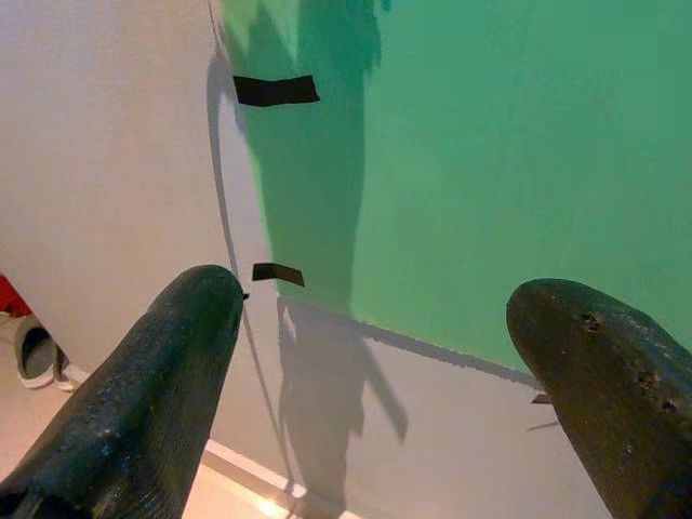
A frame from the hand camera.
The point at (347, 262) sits thirty-three centimetres from the camera.
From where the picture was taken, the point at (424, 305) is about thirty-two centimetres away.
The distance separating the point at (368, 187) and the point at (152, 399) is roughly twenty-three centimetres.
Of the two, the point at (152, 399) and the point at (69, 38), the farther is the point at (69, 38).
